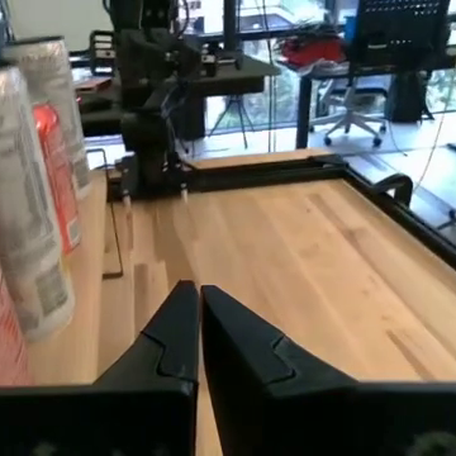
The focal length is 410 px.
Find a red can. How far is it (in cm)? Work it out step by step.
Position in the image: (47, 120)
Edge pixels: (44, 104), (76, 245)
Apparent size = √((76 − 44)² + (245 − 104)²) = 145 px
True size ≈ 11.1 cm
Depth = focal length × true size / apparent size = 410 × 11.1 / 145 = 31.4 cm
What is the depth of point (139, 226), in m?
0.689
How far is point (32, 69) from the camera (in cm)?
35.1
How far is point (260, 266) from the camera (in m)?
0.560
